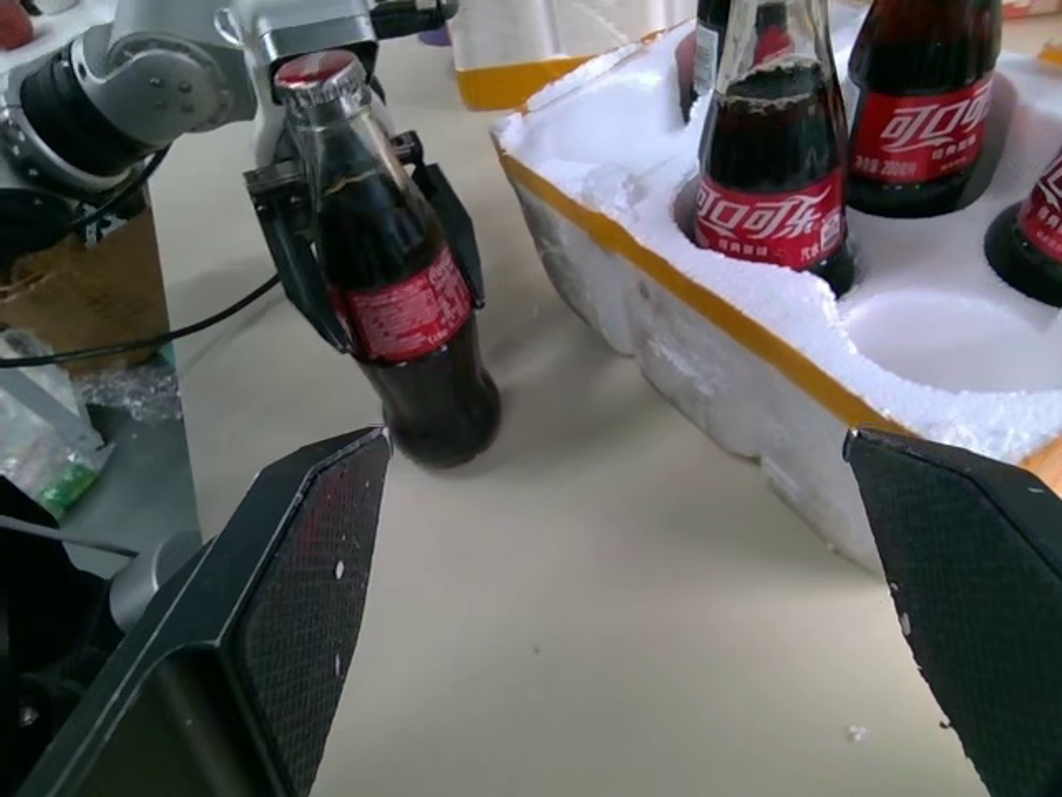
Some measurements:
how wide the cola bottle at (395, 281) is in centimeters? No need to be exact. Spell it out. Five centimetres.
What is the longest dimension of the cola bottle at (395, 281) in centimeters? No need to be exact. Spell it out. Seventeen centimetres.
Give the depth of the cola bottle at (395, 281) relative to the camera. Give it in centimeters. No need to be exact. Spell it out. Twenty-three centimetres.
